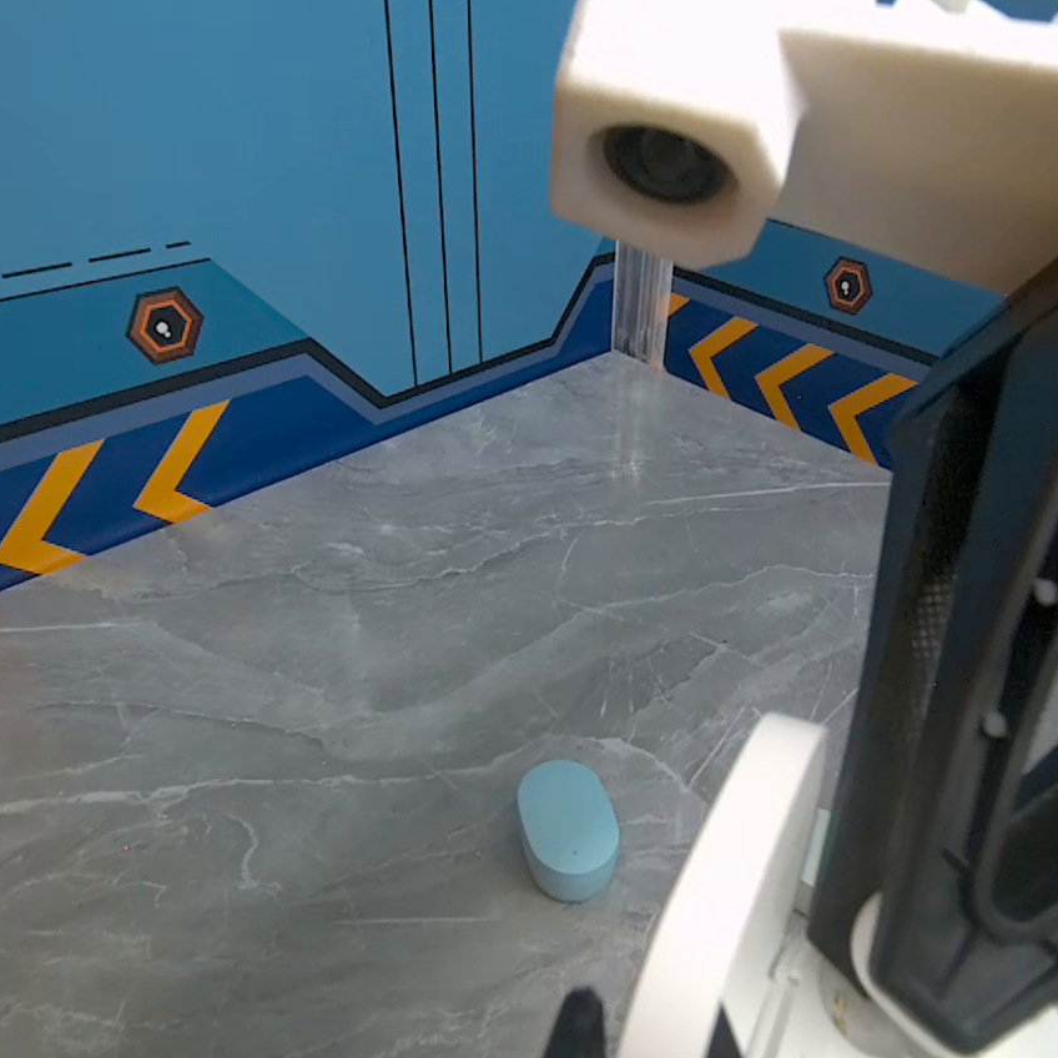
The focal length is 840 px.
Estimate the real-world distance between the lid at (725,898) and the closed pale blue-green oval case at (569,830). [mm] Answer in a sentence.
Going straight from the lid at (725,898) to the closed pale blue-green oval case at (569,830) covers 293 millimeters.

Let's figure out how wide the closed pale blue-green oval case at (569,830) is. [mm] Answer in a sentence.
Measured across, the closed pale blue-green oval case at (569,830) comes to 42 millimeters.

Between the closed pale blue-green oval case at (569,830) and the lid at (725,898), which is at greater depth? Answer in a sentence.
Of the closed pale blue-green oval case at (569,830) and the lid at (725,898), the camera is farther from the closed pale blue-green oval case.

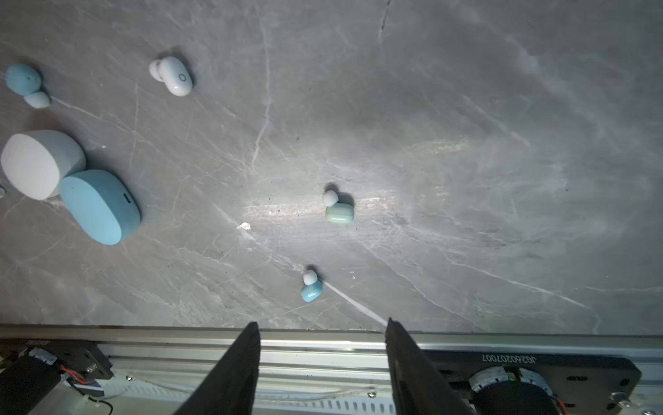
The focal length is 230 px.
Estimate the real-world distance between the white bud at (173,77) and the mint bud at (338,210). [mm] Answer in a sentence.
Going straight from the white bud at (173,77) to the mint bud at (338,210) covers 134 millimeters.

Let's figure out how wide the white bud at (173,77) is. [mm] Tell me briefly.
Measured across, the white bud at (173,77) comes to 17 millimeters.

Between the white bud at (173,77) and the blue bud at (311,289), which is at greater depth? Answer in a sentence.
Of the white bud at (173,77) and the blue bud at (311,289), the camera is farther from the blue bud.

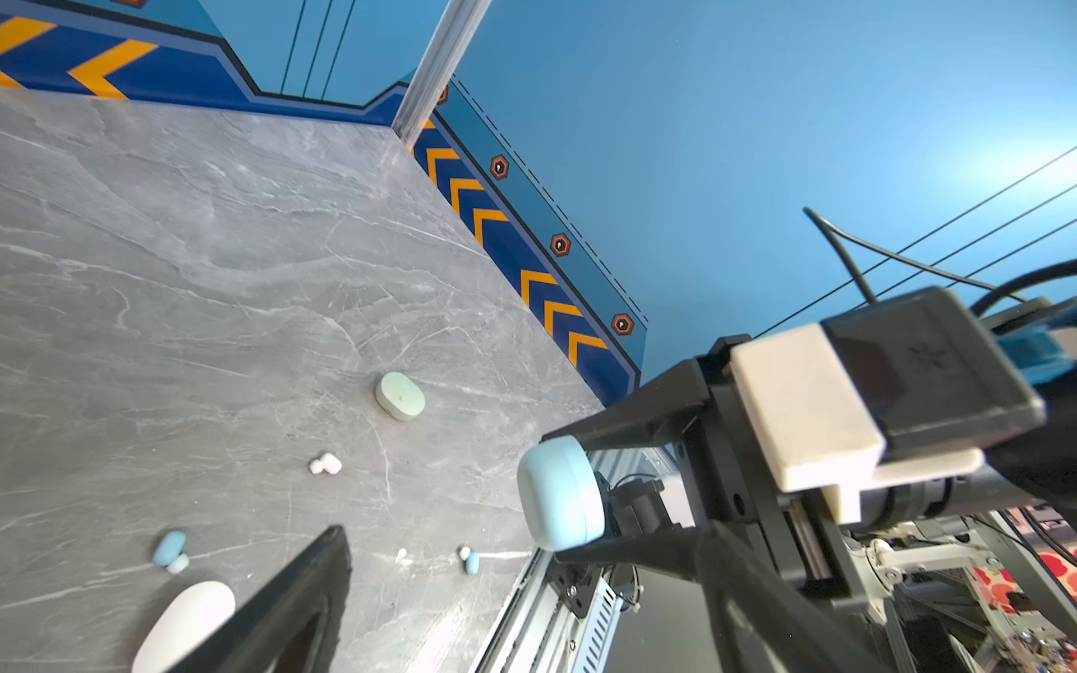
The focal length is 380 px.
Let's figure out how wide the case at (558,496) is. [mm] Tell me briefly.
Measured across, the case at (558,496) comes to 32 millimeters.

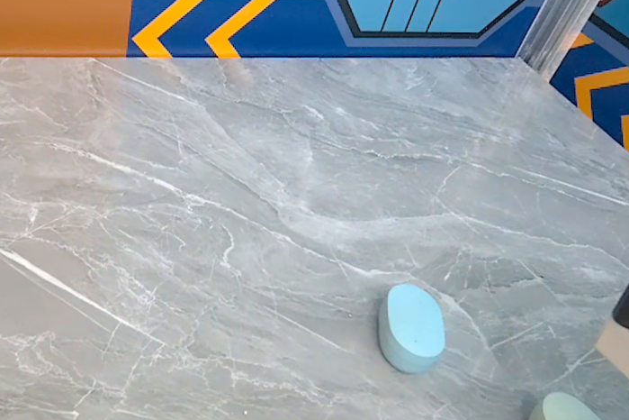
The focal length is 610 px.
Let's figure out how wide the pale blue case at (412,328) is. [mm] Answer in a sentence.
Measured across, the pale blue case at (412,328) comes to 47 millimeters.

